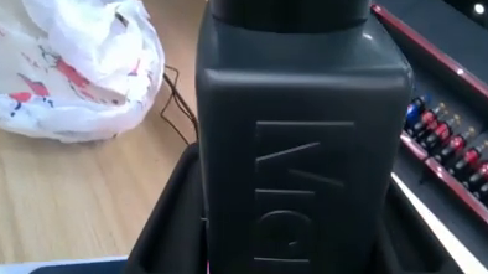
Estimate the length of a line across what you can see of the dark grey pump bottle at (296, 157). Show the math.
Physical span ≈ 3.3 cm
Edge pixels: (202, 157), (393, 157)
Apparent span = 393 − 202 = 191 px
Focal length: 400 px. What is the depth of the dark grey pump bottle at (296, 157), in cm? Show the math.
Distance = focal length × physical span ÷ apparent span = 400 × 3.3 ÷ 191 = 6.9 cm
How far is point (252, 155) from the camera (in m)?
0.070
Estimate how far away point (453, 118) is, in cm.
198.9
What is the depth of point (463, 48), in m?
2.220
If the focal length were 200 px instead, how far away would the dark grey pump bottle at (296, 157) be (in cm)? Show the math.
Distance = focal length × physical span ÷ apparent span = 200 × 3.3 ÷ 191 = 3.5 cm
